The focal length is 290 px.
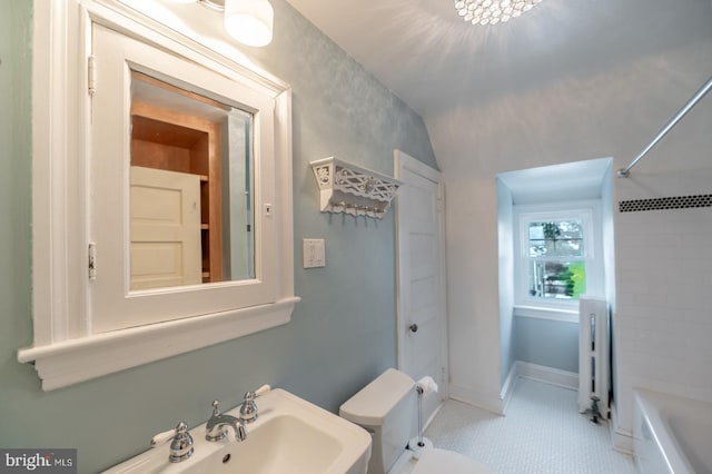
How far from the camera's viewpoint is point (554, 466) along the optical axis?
5.80 ft

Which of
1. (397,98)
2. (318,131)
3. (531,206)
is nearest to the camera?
(318,131)

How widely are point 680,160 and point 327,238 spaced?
2.10 metres

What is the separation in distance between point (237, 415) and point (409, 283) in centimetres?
133

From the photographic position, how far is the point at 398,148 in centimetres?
197

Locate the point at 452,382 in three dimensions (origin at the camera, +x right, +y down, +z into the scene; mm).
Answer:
(839, 1265, 2547)

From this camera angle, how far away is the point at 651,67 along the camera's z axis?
1.62m

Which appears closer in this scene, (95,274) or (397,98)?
(95,274)

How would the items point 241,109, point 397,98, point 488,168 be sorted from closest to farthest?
point 241,109 → point 397,98 → point 488,168

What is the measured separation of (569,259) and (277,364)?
3.07m

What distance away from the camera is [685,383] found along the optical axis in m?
1.69

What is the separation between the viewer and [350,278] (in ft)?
4.88

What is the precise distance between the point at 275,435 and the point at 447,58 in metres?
1.89

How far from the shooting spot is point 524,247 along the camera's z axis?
320 cm

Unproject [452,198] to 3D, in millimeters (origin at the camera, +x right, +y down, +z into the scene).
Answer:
(840, -335, 2551)

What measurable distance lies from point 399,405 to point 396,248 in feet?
2.87

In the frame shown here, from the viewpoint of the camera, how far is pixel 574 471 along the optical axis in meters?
1.73

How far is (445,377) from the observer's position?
8.21ft

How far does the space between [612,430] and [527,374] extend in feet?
3.33

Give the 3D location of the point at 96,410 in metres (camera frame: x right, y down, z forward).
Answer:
(-0.64, 0.42, 0.72)

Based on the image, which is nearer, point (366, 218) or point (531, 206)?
point (366, 218)

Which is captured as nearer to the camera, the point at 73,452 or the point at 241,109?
the point at 73,452

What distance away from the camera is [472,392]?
2449mm
